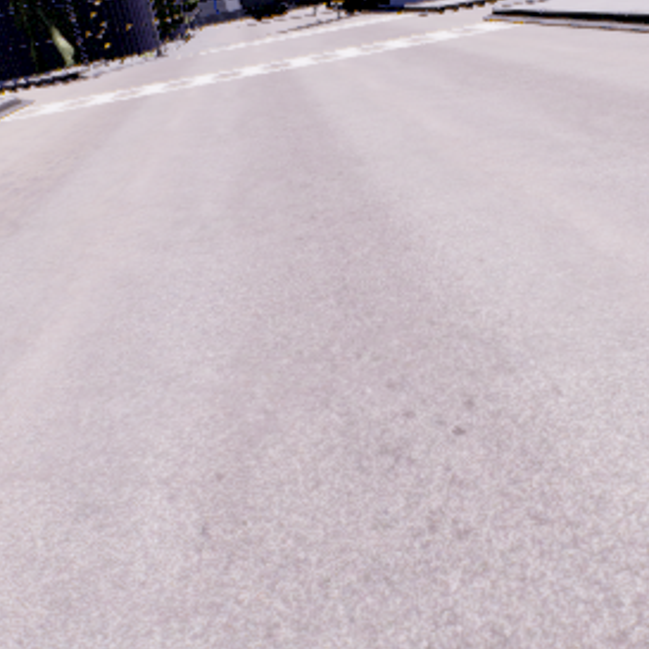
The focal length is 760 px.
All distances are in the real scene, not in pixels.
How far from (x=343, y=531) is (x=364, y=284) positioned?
7.94 feet

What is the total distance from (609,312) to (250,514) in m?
2.18

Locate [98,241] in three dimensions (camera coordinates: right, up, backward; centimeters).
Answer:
(-209, 79, -727)

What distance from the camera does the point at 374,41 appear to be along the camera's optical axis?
23.9m

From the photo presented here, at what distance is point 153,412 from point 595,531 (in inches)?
89.8

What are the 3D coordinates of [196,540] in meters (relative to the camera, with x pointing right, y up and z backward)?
(-0.47, -0.81, -2.94)

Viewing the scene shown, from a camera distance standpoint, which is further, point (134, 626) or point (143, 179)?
point (143, 179)

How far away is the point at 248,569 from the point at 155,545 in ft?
1.43

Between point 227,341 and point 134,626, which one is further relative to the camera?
point 227,341

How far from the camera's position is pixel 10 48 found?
3404 centimetres

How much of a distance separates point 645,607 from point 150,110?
1616 centimetres

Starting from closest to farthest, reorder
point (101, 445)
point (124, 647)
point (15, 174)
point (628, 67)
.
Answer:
point (124, 647) < point (101, 445) < point (628, 67) < point (15, 174)

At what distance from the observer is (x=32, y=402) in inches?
170

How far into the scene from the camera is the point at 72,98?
23326 mm

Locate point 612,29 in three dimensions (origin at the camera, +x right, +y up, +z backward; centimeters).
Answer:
(615, 629, -1557)

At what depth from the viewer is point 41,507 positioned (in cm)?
337

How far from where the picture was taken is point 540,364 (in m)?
3.61

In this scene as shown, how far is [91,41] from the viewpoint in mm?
38577

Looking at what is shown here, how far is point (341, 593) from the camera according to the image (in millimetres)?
2541

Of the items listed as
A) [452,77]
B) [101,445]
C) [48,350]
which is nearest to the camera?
[101,445]

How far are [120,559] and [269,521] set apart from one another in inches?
22.3

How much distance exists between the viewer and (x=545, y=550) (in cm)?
251

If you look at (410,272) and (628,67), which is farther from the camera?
(628,67)
